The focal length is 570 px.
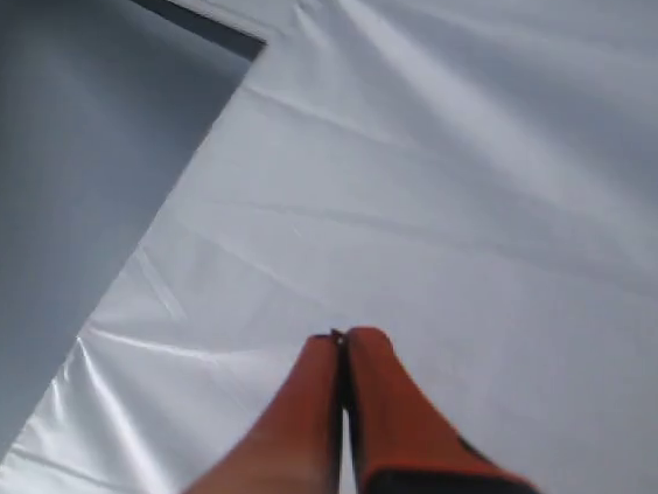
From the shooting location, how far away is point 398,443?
77 millimetres

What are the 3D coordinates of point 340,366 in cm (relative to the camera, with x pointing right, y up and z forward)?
(0.2, -2.2, 10.8)

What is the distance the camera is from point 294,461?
74 mm

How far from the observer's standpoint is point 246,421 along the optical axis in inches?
19.22

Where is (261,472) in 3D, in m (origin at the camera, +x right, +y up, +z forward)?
(-0.008, -0.027, 0.072)

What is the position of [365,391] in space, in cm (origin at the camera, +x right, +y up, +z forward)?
(0.6, -2.3, 9.2)

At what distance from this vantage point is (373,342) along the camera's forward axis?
0.362 ft

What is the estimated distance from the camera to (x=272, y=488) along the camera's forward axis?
0.068m

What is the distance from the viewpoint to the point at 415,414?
0.085 metres

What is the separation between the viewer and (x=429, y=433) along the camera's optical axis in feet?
0.260

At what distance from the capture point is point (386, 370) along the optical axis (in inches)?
3.87

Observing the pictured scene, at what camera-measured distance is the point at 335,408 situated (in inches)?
3.79
